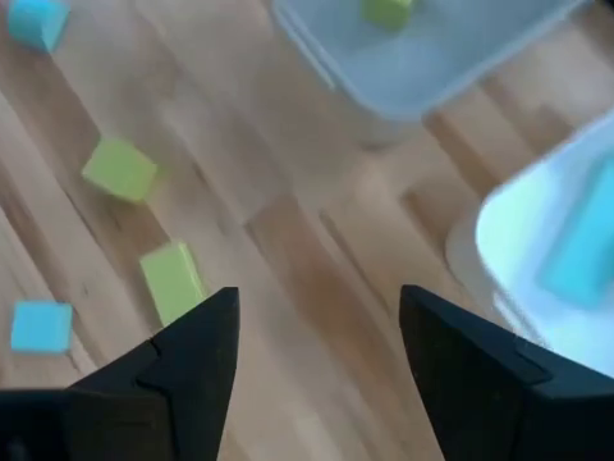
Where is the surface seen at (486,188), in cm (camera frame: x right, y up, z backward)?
(11.4, 2.6, -27.0)

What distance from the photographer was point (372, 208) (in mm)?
272

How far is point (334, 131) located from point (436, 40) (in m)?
0.091

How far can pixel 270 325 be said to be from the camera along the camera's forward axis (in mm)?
265

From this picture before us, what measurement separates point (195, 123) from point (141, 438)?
258 millimetres

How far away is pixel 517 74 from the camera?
0.277 m

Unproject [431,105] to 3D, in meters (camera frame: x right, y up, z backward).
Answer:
(0.062, 0.062, -0.210)

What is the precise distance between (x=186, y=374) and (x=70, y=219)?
0.257 m

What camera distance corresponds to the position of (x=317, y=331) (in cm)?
26.4

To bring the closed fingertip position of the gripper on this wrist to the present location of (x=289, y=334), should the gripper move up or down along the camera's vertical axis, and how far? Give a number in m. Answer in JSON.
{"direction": "down", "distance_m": 0.048}

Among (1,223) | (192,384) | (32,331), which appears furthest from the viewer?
(1,223)

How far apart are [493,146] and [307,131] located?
0.393 feet

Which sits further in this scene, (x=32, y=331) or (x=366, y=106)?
(x=32, y=331)

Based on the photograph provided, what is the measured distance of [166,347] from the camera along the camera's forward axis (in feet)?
0.231

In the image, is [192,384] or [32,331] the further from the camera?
[32,331]

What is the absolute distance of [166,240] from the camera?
273mm

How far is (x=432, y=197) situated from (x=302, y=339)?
123 millimetres

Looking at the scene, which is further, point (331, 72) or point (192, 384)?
point (331, 72)

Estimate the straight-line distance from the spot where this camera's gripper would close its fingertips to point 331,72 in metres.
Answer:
0.136

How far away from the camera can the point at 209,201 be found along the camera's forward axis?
275mm

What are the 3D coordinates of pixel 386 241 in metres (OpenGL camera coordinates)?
(0.051, -0.007, -0.270)

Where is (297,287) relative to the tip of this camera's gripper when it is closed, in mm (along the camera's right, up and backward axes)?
(-11, -18, -158)

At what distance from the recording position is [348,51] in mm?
281

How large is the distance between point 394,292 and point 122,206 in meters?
0.190

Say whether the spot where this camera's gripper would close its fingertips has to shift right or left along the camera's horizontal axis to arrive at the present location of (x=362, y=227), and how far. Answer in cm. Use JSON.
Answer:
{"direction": "right", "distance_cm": 3.1}

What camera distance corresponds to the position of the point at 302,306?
0.874 ft

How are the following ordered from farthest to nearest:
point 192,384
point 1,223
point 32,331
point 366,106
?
1. point 1,223
2. point 32,331
3. point 366,106
4. point 192,384
